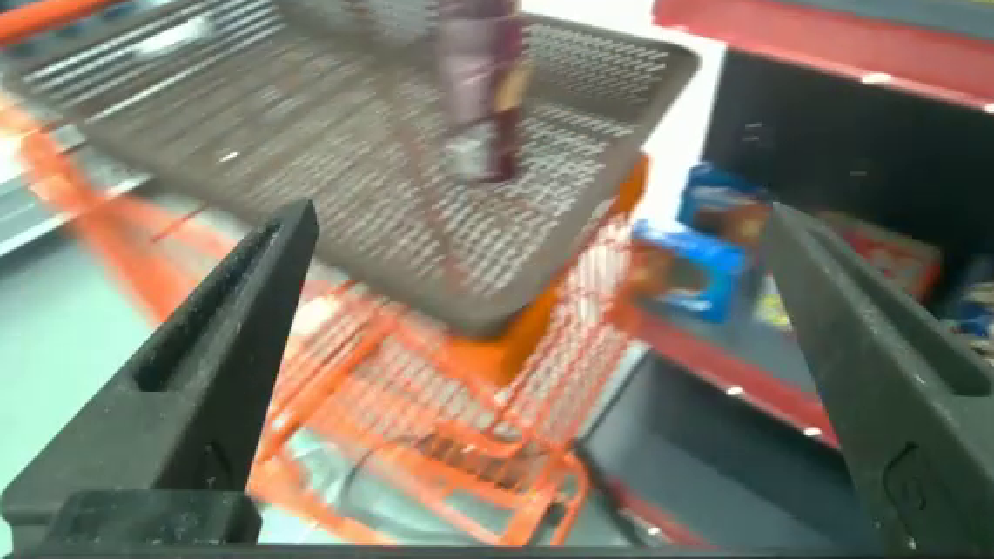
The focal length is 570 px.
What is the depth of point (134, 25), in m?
0.513
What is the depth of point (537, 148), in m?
0.516
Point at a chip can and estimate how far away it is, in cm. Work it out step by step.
Position in the image: (477, 54)
Edges: (438, 59), (521, 54)
Span in the image = sqrt((521 - 438)^2 + (59 - 54)^2) = 83 px
True span ≈ 5.7 cm
Distance = focal length * true span / span in the image = 570 * 5.7 / 83 = 39.1 cm
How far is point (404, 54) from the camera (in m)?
0.600
